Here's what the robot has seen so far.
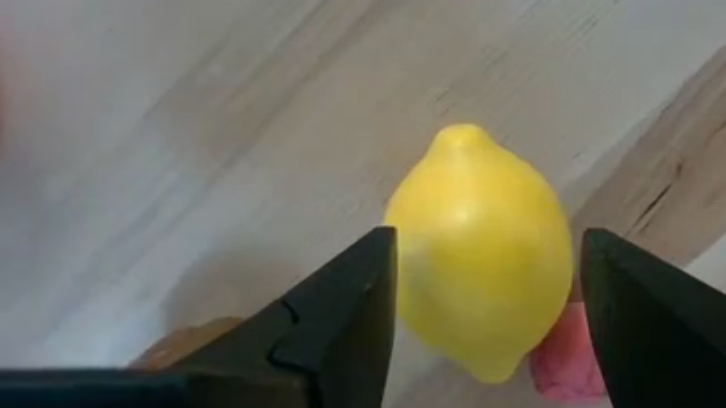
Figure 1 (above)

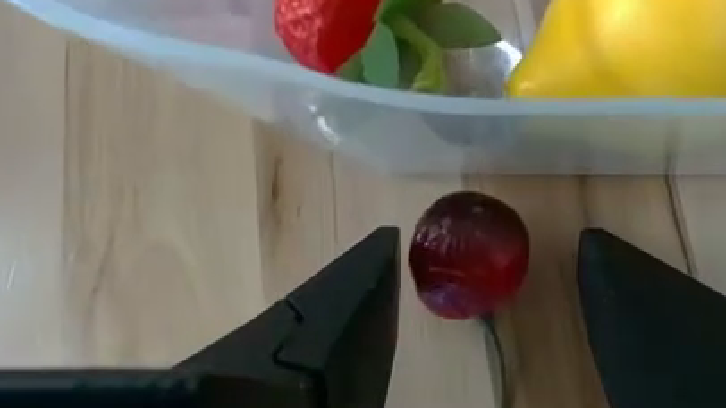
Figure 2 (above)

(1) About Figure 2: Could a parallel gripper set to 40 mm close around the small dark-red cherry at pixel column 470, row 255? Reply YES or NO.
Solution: YES
